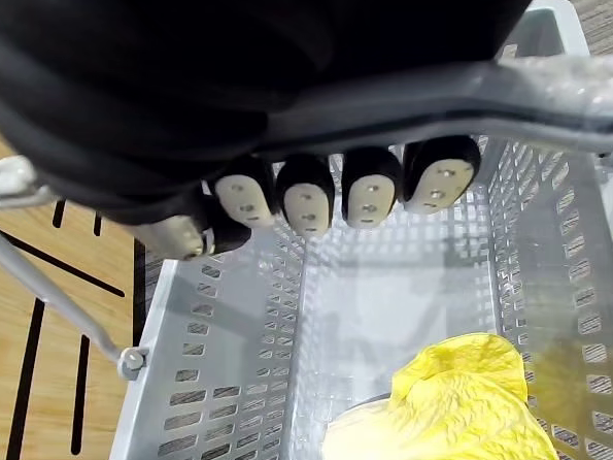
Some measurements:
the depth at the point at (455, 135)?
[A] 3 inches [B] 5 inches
[A]
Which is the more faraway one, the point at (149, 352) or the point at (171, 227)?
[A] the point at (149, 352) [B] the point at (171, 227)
[A]
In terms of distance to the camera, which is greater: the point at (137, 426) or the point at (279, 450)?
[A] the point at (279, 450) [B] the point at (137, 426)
[A]
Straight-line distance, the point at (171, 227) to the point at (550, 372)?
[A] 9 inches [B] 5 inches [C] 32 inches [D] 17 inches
[A]
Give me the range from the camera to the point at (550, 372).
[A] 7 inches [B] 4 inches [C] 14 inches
[A]
